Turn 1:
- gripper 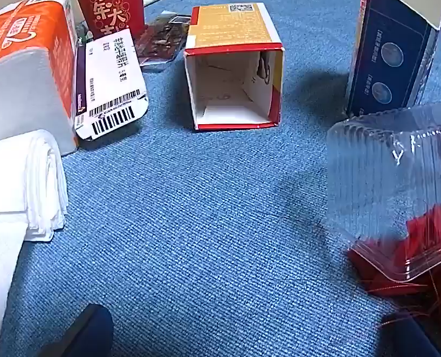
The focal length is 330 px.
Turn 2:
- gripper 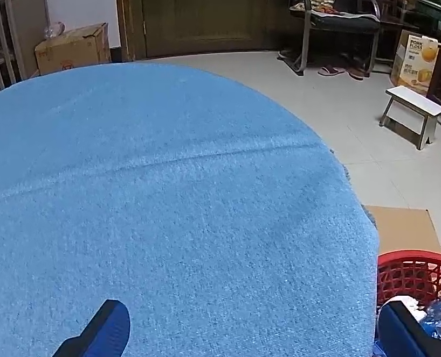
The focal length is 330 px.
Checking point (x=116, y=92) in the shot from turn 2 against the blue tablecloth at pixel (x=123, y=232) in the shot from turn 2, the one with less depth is the blue tablecloth at pixel (x=123, y=232) in the shot from turn 2.
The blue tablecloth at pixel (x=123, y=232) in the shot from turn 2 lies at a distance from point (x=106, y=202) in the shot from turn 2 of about 4.9 centimeters.
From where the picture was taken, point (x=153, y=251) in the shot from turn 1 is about 13.4 centimeters away.
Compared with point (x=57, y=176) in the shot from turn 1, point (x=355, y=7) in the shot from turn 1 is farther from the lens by 17.9 centimeters.
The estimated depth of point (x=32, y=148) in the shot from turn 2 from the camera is 41.7 centimeters.
